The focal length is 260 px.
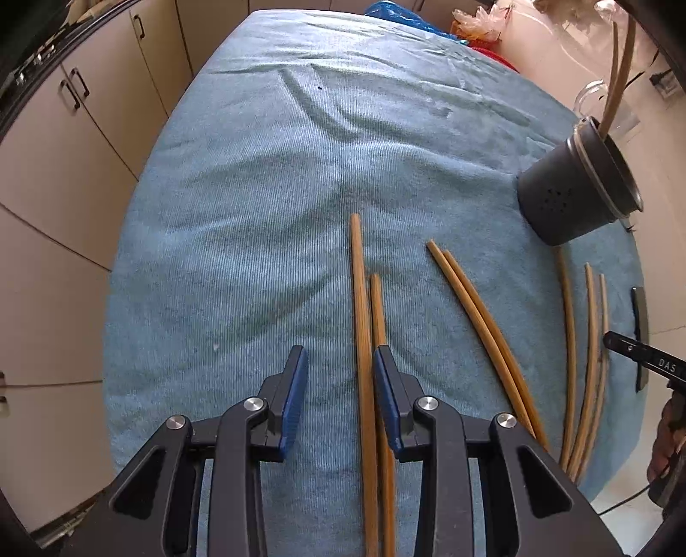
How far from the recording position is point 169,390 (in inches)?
4.26

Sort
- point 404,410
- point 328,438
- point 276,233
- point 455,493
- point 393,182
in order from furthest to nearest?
1. point 393,182
2. point 276,233
3. point 328,438
4. point 404,410
5. point 455,493

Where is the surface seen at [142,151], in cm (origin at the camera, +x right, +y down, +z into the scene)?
(-82.0, -55.7, 74.9)

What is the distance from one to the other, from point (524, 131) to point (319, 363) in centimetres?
33.4

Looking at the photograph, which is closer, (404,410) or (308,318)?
(404,410)

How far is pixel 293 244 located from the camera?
139 mm

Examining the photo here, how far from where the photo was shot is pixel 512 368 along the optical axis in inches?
5.48

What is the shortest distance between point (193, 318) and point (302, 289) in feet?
0.195

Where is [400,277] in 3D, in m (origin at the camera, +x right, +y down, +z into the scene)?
(0.033, -0.005, 0.145)

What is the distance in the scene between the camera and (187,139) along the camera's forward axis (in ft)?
0.470

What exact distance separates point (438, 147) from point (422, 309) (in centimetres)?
13.0

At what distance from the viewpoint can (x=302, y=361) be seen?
0.360 ft

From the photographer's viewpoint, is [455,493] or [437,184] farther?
[437,184]

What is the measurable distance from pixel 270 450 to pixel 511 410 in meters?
0.159

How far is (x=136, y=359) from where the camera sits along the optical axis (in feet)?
0.353

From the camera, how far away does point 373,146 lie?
165 millimetres

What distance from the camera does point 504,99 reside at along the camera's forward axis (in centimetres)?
23.1

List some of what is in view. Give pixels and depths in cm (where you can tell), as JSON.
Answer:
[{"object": "black utensil holder", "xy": [579, 192]}, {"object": "long chopstick", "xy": [359, 322], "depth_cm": 13.3}, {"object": "blue towel", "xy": [257, 214], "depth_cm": 13.9}]
